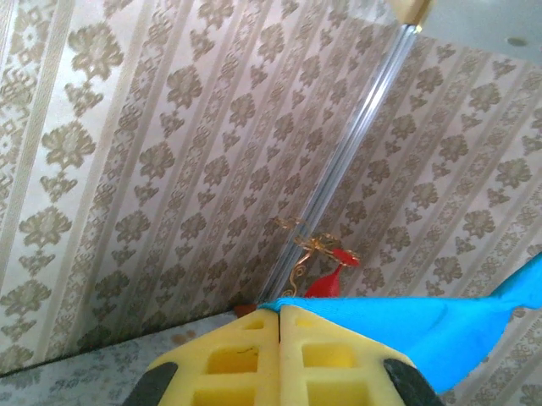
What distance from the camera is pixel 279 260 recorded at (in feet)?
3.499

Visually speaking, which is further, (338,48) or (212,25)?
(338,48)

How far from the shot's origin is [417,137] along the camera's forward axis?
87.2 cm

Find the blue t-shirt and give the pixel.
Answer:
(423, 330)

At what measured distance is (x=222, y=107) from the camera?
60.9 cm

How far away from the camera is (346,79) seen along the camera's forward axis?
831 mm

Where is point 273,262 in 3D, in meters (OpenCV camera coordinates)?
(0.000, 0.190, 1.063)

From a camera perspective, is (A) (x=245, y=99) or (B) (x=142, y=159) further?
(A) (x=245, y=99)

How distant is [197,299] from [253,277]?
206 millimetres

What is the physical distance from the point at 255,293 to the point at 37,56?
0.870 m

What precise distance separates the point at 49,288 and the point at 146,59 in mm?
408

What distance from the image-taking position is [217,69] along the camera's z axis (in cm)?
56.1

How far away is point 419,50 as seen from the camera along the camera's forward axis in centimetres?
87.4

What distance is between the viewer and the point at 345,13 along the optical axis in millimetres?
706

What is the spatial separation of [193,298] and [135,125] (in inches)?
19.75

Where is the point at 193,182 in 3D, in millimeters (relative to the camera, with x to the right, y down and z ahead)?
(-159, -42, 654)

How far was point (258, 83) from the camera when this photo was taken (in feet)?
2.099

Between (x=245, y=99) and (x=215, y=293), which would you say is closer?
(x=245, y=99)
